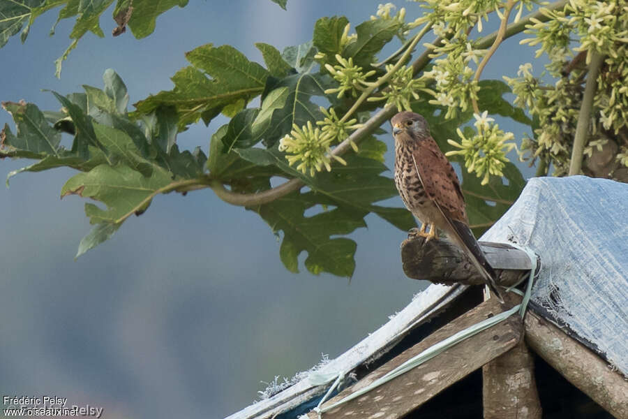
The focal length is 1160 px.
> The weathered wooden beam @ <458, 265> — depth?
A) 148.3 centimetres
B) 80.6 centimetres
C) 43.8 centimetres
A) 148.3 centimetres
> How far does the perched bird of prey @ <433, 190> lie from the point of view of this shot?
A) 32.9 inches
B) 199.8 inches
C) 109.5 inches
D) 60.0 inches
D) 60.0 inches
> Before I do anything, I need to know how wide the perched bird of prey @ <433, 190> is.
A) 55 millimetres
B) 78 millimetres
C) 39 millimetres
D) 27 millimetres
B) 78 millimetres
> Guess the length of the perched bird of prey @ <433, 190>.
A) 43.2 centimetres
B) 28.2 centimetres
B) 28.2 centimetres
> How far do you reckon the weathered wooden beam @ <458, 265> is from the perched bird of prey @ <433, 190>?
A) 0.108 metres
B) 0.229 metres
A) 0.108 metres
